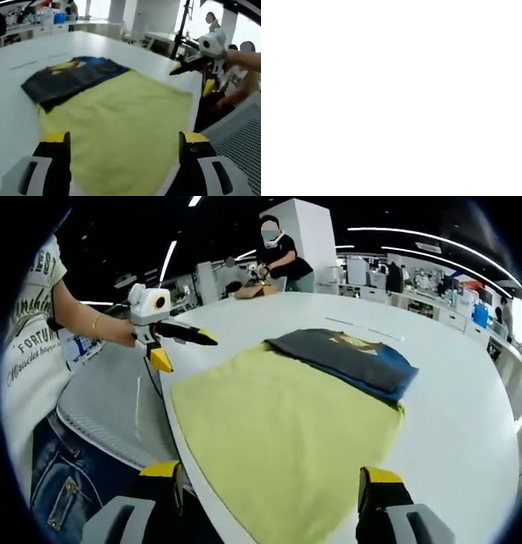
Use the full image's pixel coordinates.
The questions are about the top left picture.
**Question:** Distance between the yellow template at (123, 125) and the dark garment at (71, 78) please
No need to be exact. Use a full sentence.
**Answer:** A straight line from the yellow template at (123, 125) to the dark garment at (71, 78) would be 20 centimetres long.

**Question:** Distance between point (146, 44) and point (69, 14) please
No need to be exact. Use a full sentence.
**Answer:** A straight line from point (146, 44) to point (69, 14) would be 276 centimetres long.

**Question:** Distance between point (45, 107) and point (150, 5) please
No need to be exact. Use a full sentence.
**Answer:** A straight line from point (45, 107) to point (150, 5) would be 536 centimetres long.

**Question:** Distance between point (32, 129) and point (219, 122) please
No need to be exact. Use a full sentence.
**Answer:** A straight line from point (32, 129) to point (219, 122) would be 36 centimetres long.

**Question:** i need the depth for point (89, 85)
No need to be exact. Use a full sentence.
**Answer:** The estimated depth of point (89, 85) from the camera is 29 centimetres.

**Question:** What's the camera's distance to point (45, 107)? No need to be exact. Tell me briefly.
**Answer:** Looking through the camera, point (45, 107) is about 20 centimetres away.

